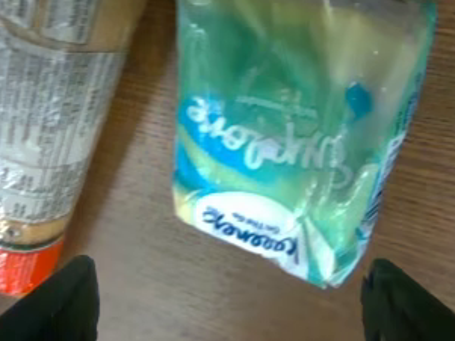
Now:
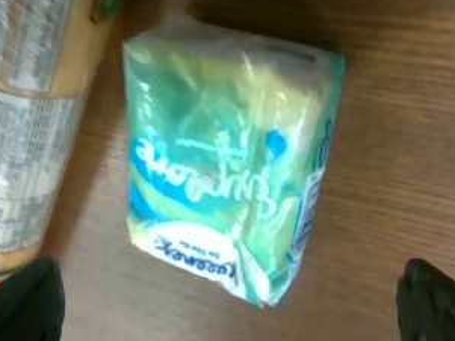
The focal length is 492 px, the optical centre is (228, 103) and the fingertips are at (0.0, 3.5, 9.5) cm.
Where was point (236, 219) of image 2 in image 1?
[303, 189]
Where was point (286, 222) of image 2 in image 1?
[360, 193]
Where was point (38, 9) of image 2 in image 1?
out of view
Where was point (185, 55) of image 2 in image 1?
out of view
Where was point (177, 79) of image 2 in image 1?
[242, 24]
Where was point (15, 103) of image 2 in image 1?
[49, 56]
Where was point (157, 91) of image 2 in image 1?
[217, 39]
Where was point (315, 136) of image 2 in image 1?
[404, 93]
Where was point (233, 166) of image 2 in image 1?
[302, 128]
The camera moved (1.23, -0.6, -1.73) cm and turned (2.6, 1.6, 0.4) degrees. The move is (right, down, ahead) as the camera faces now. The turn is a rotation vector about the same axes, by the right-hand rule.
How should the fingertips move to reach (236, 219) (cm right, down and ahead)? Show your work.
Same point in image 1: (303, 189)
Lens distortion: small
Corrected for the turn = (303, 189) rotated by (-2.6, -1.6, -0.4) degrees = (290, 211)
Parallax in x = 290 − 236 = 54 px
Pixels from centre = 290 − 228 = 62 px
Depth = (focal length × move right − pixels from centre × move ahead) / parallax = (492 × 1.23 − 62 × (-1.73)) / 54 = (605.16 − (-107.26)) / 54 = 712.42 / 54 = 13.2 cm
Right of the camera = (x − centre x) × depth / focal length = (236 − 228) × 13.2 / 492 = 0.2 cm
Down from the camera = (y − centre y) × depth / focal length = (219 − 103) × 13.2 / 492 = 3.1 cm
Offset = (right, down, depth) − fingertips = (0.2, 3.1, 13.2) − (0.0, 3.5, 9.5) = (0.2, -0.4, 3.7) cm
Between the fingers? no
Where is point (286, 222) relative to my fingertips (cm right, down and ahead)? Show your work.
Same point in image 1: (360, 193)
Lens distortion: small
Corrected for the turn = (360, 193) rotated by (-2.6, -1.6, -0.4) degrees = (347, 215)
Parallax in x = 347 − 286 = 61 px
Pixels from centre = 347 − 228 = 119 px
Depth = (focal length × move right − pixels from centre × move ahead) / parallax = (492 × 1.23 − 119 × (-1.73)) / 61 = (605.16 − (-205.87)) / 61 = 811.03 / 61 = 13.3 cm
Right of the camera = (x − centre x) × depth / focal length = (286 − 228) × 13.3 / 492 = 1.6 cm
Down from the camera = (y − centre y) × depth / focal length = (222 − 103) × 13.3 / 492 = 3.2 cm
Offset = (right, down, depth) − fingertips = (1.6, 3.2, 13.3) − (0.0, 3.5, 9.5) = (1.6, -0.3, 3.8) cm
Between the fingers? no
